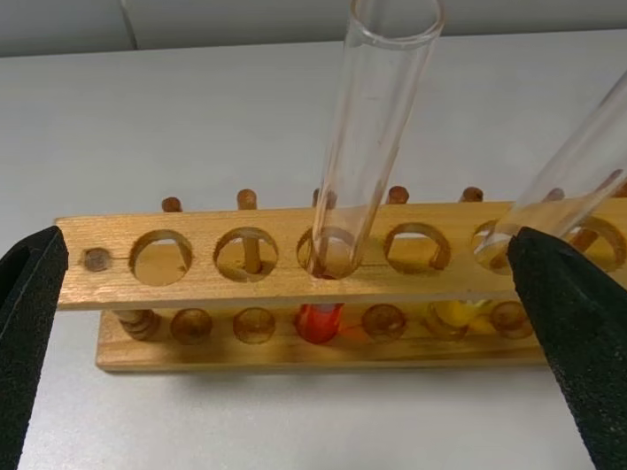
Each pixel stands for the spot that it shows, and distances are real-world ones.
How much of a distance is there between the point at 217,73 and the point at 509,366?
0.244 m

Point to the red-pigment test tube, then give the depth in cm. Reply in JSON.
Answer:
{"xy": [367, 139], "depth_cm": 14.2}

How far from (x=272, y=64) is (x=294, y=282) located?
219 mm

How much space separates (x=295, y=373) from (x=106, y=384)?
91 millimetres

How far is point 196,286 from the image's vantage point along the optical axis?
0.193m

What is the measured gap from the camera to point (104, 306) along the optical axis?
192mm

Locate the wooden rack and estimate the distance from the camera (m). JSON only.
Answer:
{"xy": [248, 281], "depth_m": 0.199}

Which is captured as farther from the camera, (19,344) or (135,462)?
(135,462)

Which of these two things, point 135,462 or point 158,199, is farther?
point 158,199

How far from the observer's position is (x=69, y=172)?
0.326 m

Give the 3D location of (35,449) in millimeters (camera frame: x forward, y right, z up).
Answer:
(245, -128, -99)

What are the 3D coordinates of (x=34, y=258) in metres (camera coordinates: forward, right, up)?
(0.099, -0.051, -0.004)

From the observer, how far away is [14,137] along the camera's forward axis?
1.110 feet

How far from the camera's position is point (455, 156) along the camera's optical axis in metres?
0.340

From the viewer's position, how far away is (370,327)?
10.65 inches

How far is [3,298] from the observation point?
89 mm

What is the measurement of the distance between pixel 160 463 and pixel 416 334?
0.130 metres

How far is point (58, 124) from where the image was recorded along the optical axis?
0.344 metres
